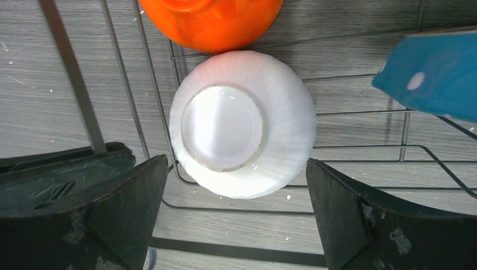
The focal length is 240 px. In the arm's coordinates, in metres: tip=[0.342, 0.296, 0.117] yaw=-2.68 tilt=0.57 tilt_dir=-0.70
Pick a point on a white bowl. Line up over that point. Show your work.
White bowl: at (242, 121)
Where the gripper would land: (234, 163)
Error right in the image ≈ 0.004 m
Error up in the image ≈ 0.026 m
Image right, in the arm's axes = (cos(yaw), sin(yaw)) = (cos(-2.68), sin(-2.68)) = (-0.895, -0.445)
Image up, in the arm's axes = (-sin(yaw), cos(yaw)) = (0.445, -0.895)
Move = error right * image right + error up * image up = 0.004 * (-0.895, -0.445) + 0.026 * (0.445, -0.895) = (0.008, -0.025) m
Target = tip + move = (0.342, 0.296) + (0.008, -0.025) = (0.350, 0.271) m
Distance to move = sqrt(0.008^2 + (-0.025)^2) = 0.026 m
Lined up to begin with (within 0.02 m)? 0.026 >= 0.02, so no
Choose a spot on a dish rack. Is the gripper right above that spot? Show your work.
Dish rack: at (230, 251)
Where the gripper would land: (234, 163)
Error right in the image ≈ -0.036 m
Error up in the image ≈ -0.191 m
Image right, in the arm's axes = (cos(yaw), sin(yaw)) = (cos(-2.68), sin(-2.68)) = (-0.895, -0.445)
Image up, in the arm's axes = (-sin(yaw), cos(yaw)) = (0.445, -0.895)
Move = error right * image right + error up * image up = -0.036 * (-0.895, -0.445) + (-0.191) * (0.445, -0.895) = (-0.053, 0.187) m
Target = tip + move = (0.342, 0.296) + (-0.053, 0.187) = (0.289, 0.483) m
Distance to move = sqrt((-0.053)^2 + 0.187^2) = 0.194 m
Lined up (within 0.02 m)? 0.194 >= 0.02, so no
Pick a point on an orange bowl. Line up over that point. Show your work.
Orange bowl: at (214, 26)
Where the gripper would land: (234, 163)
Error right in the image ≈ -0.021 m
Error up in the image ≈ 0.079 m
Image right, in the arm's axes = (cos(yaw), sin(yaw)) = (cos(-2.68), sin(-2.68)) = (-0.895, -0.445)
Image up, in the arm's axes = (-sin(yaw), cos(yaw)) = (0.445, -0.895)
Move = error right * image right + error up * image up = -0.021 * (-0.895, -0.445) + 0.079 * (0.445, -0.895) = (0.054, -0.061) m
Target = tip + move = (0.342, 0.296) + (0.054, -0.061) = (0.396, 0.235) m
Distance to move = sqrt(0.054^2 + (-0.061)^2) = 0.081 m
Lined up to begin with (within 0.02 m)? 0.081 >= 0.02, so no
